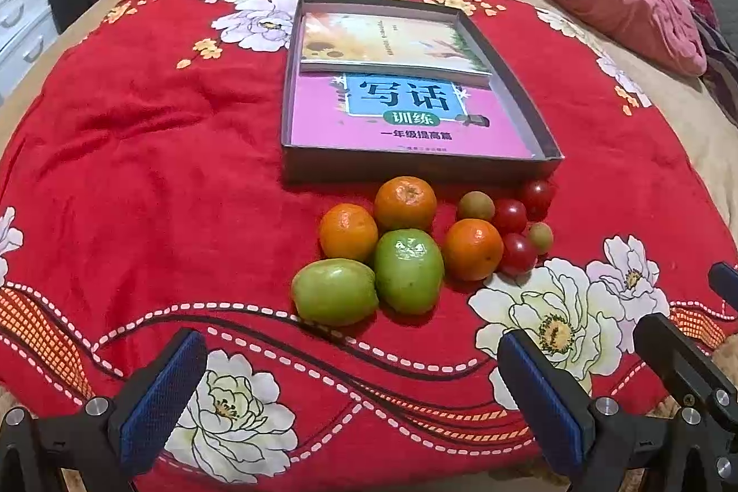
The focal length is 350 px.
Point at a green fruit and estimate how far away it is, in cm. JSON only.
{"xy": [407, 256], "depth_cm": 20.5}
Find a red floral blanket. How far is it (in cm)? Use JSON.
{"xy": [138, 215], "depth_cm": 22.1}
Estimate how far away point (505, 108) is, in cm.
32.3
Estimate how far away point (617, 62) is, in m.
0.476
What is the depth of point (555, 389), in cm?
7.3
